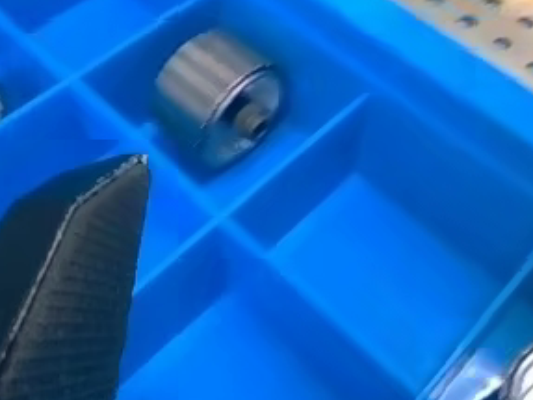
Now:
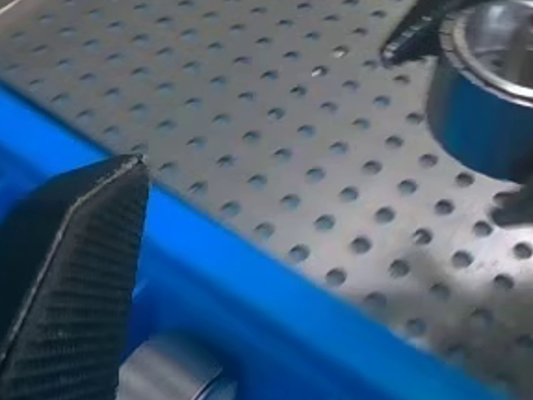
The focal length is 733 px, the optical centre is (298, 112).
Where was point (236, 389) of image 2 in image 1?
[283, 90]
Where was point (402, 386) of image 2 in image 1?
[433, 64]
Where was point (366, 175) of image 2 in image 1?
out of view
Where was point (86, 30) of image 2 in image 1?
out of view
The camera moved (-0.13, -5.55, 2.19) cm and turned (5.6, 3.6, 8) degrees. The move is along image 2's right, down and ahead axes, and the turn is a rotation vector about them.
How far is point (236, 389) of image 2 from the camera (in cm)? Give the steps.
Match in image 1: (283, 90)
Lens distortion: small
Without the rotation = (283, 90) rotated by (-5.6, -3.6, -8) degrees = (239, 167)
Parallax in y = 167 - 389 = -222 px
Pixels from centre = 167 - 112 = 55 px
Depth = (focal length * move down - pixels from centre * move ahead) / parallax = (733 * (-5.55) - 55 * 2.19) / (-222) = (-4068.15 - 120.45) / (-222) = -4188.6 / (-222) = 18.9 cm
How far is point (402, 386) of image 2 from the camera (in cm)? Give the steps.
Match in image 1: (433, 64)
Lens distortion: small
Without the rotation = (433, 64) rotated by (-5.6, -3.6, -8) degrees = (383, 121)
Parallax in y = 121 - 386 = -265 px
Pixels from centre = 121 - 112 = 9 px
Depth = (focal length * move down - pixels from centre * move ahead) / parallax = (733 * (-5.55) - 9 * 2.19) / (-265) = (-4068.15 - 19.71) / (-265) = -4087.86 / (-265) = 15.4 cm
